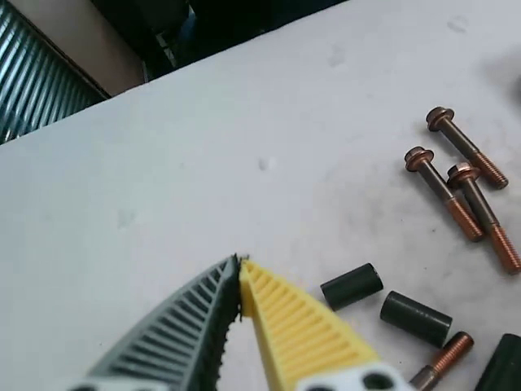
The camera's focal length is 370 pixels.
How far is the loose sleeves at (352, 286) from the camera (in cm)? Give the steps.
True span ≈ 3.5 cm
Edges: (325, 299), (378, 274)
Span in pixels = √((378 - 325)² + (299 - 274)²) = 59 px
Depth = focal length · true span / span in pixels = 370 · 3.5 / 59 = 21.9 cm
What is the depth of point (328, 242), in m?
0.255
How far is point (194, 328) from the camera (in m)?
0.092
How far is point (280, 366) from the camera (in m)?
0.083
